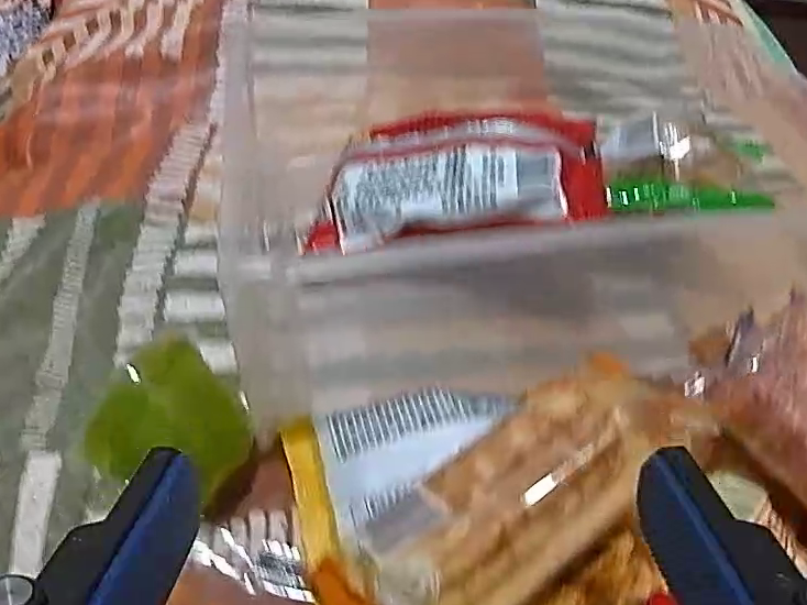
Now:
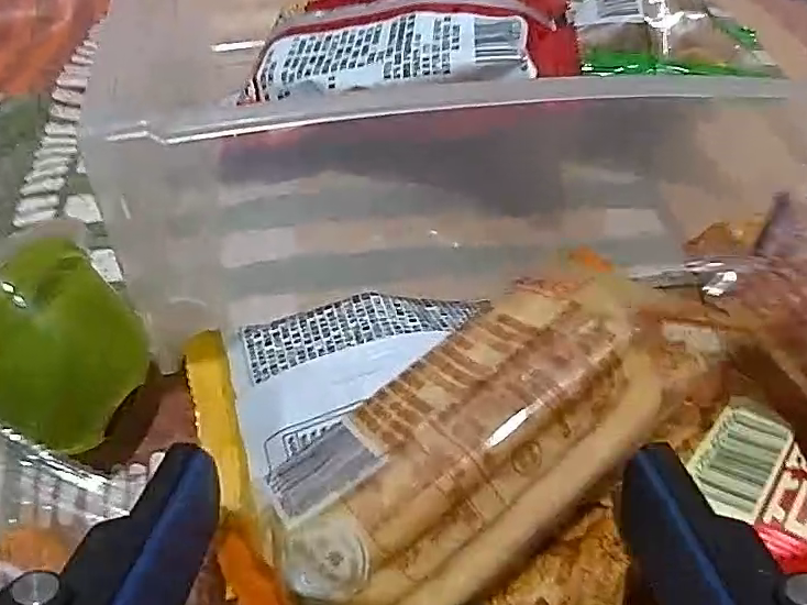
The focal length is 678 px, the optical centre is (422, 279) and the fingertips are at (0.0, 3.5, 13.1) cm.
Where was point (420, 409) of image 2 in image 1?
[475, 478]
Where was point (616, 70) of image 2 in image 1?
[634, 198]
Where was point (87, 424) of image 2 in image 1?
[201, 487]
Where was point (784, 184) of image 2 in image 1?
[758, 298]
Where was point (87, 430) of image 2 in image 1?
[200, 492]
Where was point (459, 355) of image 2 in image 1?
[502, 438]
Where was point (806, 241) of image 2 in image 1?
[763, 353]
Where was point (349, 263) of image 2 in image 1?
[415, 361]
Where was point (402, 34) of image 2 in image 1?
[456, 167]
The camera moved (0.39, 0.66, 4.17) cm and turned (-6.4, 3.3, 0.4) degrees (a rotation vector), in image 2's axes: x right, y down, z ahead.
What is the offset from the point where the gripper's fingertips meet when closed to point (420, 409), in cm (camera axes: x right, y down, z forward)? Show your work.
In image 1: (475, 478)
Lens distortion: too large to triangulate
Estimated depth ≈ 11.4 cm
Right of the camera = (x - centre x) * depth / focal length = (420 - 422) * 11.4 / 678 = 0.0 cm
Down from the camera = (y - centre y) * depth / focal length = (409 - 279) * 11.4 / 678 = 2.2 cm
From the fingertips = (right, down, depth) - fingertips = (0.0, 2.2, 11.4) - (0.0, 3.5, 13.1) = (0.0, -1.3, -1.7) cm
Between the fingers? maybe
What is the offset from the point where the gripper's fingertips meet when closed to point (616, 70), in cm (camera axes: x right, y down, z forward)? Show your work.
In image 1: (634, 198)
Lens distortion: too large to triangulate
Estimated depth ≈ 19.8 cm
Right of the camera ≈ 6.0 cm
Down from the camera ≈ -6.5 cm
From the fingertips = (right, down, depth) - fingertips = (6.0, -6.5, 19.8) - (0.0, 3.5, 13.1) = (6.0, -10.0, 6.7) cm
Between the fingers? no
